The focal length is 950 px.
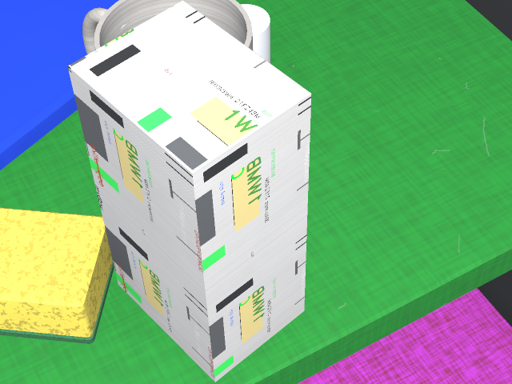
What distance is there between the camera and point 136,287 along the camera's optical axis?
1.760ft

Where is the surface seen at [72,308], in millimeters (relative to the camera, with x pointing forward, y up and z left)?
(509, -62, 98)

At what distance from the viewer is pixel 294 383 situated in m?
0.55

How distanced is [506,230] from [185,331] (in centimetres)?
21.1

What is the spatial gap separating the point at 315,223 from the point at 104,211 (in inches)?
5.69

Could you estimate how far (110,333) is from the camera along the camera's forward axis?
0.54 metres

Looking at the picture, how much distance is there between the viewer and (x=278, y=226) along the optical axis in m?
0.46

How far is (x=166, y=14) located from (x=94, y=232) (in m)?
0.15

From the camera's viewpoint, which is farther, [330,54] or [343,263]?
[330,54]

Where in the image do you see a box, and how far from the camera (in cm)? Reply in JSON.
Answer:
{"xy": [199, 181], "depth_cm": 39.3}

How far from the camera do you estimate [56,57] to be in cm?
68.8

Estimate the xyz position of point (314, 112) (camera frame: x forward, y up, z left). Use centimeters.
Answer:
(65.1, 5.4, -4.0)

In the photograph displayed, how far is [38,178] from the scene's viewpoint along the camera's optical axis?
618 millimetres

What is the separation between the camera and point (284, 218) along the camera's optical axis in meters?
0.46

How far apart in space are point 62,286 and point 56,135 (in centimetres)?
15.9

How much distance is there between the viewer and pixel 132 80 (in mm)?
421

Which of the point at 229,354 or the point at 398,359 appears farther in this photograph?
the point at 398,359

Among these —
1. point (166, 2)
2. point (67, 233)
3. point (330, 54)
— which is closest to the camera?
point (67, 233)
